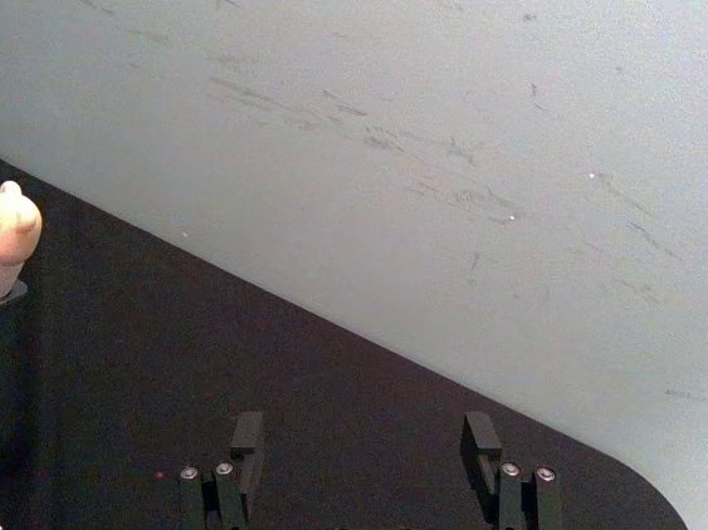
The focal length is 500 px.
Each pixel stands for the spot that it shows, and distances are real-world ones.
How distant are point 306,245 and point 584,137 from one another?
0.772 ft

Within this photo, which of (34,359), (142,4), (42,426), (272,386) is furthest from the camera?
(142,4)

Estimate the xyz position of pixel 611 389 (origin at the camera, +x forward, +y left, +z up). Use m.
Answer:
(0.413, -0.214, -0.104)

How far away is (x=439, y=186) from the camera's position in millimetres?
393

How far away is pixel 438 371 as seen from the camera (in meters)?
0.451

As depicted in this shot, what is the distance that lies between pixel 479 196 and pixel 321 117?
14.1cm

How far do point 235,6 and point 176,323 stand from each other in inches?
9.91

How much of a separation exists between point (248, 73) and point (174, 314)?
0.204 meters

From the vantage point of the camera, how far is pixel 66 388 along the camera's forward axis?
29.1 centimetres

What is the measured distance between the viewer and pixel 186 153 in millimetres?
442

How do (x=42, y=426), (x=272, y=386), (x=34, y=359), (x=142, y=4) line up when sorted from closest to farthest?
(x=42, y=426), (x=34, y=359), (x=272, y=386), (x=142, y=4)

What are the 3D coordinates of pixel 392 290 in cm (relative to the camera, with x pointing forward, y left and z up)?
(43.5, -3.4, -2.3)

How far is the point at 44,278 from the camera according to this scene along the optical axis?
360 mm

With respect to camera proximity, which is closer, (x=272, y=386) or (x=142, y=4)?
(x=272, y=386)

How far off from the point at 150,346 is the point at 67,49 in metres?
0.291

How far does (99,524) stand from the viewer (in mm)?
241

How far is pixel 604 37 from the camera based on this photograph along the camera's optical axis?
329 millimetres

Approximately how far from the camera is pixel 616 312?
39.0cm

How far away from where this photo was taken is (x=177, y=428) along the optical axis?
29.8 centimetres

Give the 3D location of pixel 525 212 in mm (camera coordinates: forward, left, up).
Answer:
(382, -131, 40)

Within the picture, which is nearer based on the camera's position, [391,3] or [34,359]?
[34,359]

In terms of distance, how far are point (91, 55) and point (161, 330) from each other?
0.263 meters
